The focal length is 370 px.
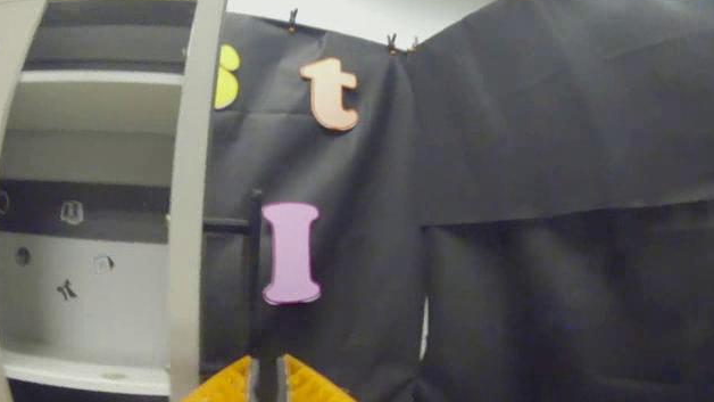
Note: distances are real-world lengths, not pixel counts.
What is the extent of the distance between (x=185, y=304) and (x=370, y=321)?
2.887ft

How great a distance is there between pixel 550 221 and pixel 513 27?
19.38 inches

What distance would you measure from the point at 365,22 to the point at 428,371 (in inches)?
53.79

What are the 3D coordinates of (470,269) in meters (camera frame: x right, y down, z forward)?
(0.297, 0.190, 0.893)

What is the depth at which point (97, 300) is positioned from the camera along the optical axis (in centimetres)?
54.0

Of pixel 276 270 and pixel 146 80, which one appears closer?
pixel 146 80

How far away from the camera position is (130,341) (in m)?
0.560

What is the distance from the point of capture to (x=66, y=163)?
0.530 meters

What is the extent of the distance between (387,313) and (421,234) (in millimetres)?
268

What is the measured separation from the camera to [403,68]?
1.126m

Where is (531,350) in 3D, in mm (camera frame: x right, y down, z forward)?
(407, 350, 678)

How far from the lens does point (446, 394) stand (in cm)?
89.4

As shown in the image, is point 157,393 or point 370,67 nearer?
point 157,393

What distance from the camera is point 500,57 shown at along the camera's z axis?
0.764 metres

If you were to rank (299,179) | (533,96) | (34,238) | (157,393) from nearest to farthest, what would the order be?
1. (157,393)
2. (34,238)
3. (533,96)
4. (299,179)

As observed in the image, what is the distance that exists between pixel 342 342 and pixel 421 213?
456mm

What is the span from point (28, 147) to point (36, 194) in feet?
0.372

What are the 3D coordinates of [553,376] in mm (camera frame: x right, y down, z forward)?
(446, 393, 608)

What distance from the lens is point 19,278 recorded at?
0.461 m

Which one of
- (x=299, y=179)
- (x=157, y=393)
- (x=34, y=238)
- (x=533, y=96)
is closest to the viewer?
(x=157, y=393)

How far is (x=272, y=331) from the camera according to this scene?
0.853 meters

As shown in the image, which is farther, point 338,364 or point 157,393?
point 338,364

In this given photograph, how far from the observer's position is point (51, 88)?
333mm
